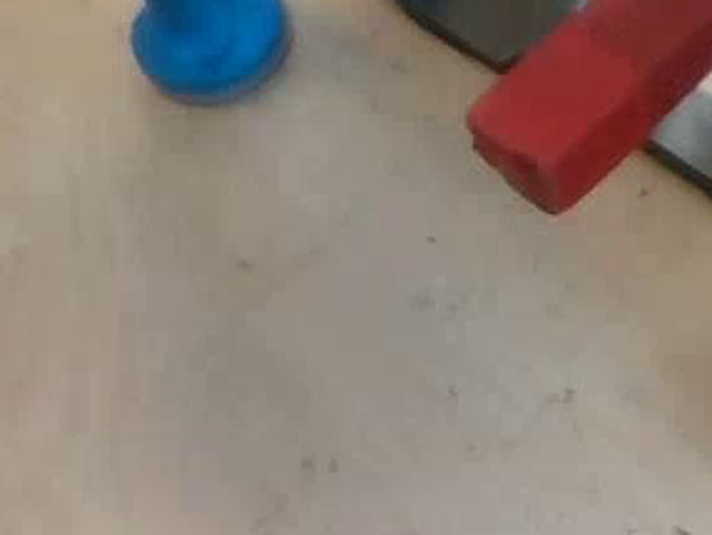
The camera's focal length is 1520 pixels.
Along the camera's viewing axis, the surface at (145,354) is 45.1cm out.
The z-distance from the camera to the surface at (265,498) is 41.0cm.
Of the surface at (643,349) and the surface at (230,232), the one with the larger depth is the surface at (230,232).
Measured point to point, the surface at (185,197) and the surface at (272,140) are 3.2cm apart.
